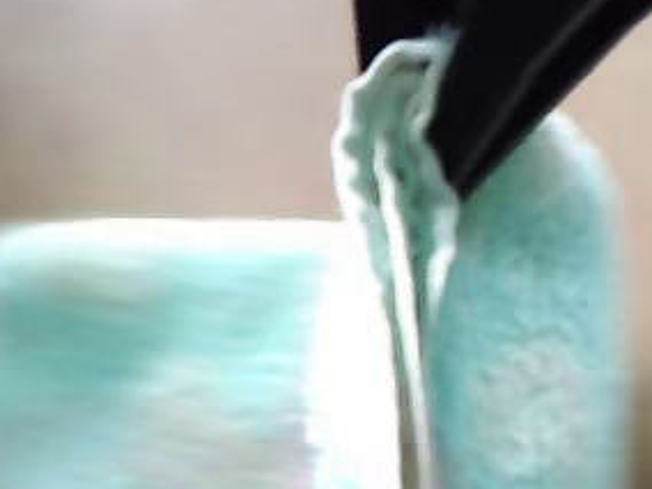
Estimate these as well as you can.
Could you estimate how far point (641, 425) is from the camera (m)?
about 0.241 meters
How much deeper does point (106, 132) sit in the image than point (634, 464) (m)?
about 0.058 meters
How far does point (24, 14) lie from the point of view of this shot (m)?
about 0.315 meters
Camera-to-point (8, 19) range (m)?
about 0.315 meters
